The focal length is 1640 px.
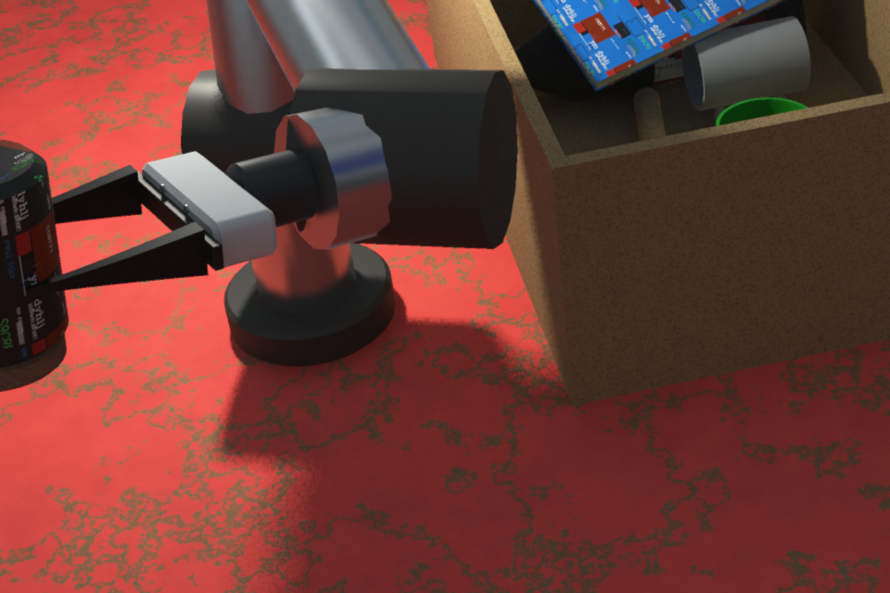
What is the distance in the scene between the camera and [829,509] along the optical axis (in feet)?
3.824

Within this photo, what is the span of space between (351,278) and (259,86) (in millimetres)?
206

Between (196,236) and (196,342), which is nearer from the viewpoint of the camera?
(196,236)

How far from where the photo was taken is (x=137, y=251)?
892 millimetres

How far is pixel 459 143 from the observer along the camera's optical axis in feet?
3.145

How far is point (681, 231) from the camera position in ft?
3.964

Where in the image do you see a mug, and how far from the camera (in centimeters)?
(747, 64), 152.0 centimeters

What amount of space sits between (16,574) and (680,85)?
82.6 centimetres

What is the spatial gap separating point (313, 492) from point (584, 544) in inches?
8.40

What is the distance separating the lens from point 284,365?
4.488 feet

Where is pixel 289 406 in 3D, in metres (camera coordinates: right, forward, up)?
(-0.125, 1.324, -0.089)

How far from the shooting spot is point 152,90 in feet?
5.840

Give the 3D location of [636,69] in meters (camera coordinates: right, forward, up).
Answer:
(0.176, 1.514, 0.209)

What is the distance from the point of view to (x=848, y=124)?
3.875 feet

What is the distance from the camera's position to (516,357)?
1.342 meters

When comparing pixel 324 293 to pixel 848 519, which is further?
pixel 324 293

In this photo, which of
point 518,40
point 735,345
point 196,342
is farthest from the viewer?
point 518,40

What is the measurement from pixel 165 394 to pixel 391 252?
253mm
